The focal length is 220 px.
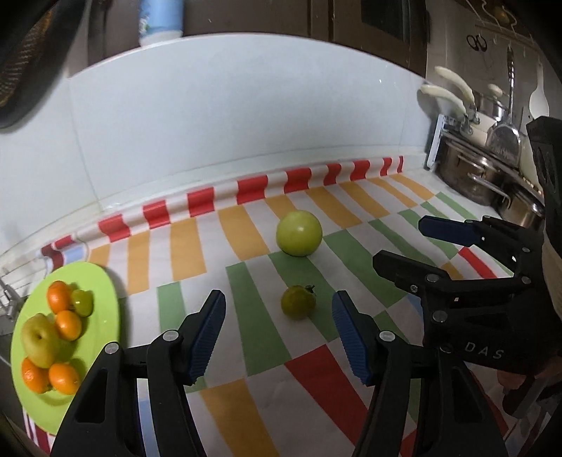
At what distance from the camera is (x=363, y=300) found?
19.0 centimetres

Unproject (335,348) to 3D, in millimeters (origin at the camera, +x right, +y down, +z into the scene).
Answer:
(46, 89, 156)

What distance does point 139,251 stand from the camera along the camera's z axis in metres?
0.235

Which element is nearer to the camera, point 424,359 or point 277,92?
point 424,359

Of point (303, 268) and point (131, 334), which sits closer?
point (131, 334)

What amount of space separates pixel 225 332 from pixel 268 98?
286 millimetres

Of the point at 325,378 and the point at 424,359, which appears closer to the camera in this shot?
the point at 424,359

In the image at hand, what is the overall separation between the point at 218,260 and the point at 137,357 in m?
0.168

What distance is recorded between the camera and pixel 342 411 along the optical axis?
11.4cm

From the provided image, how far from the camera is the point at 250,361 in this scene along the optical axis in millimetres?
148

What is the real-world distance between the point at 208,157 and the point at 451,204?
433 millimetres

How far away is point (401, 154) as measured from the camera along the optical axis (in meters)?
0.409

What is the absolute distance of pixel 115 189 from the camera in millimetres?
231

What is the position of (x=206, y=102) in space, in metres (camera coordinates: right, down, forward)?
(-0.091, -0.171, 0.222)

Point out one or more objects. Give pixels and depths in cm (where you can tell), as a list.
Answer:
- small green tomato [298, 301]: 16.8 cm
- large green apple [299, 232]: 21.6 cm
- small green fruit [82, 302]
- green plate [102, 281]: 17.4 cm
- yellow-green apple [39, 340]

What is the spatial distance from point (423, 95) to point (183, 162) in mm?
537

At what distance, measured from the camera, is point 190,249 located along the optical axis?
24.1 centimetres

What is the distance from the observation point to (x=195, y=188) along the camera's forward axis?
271mm
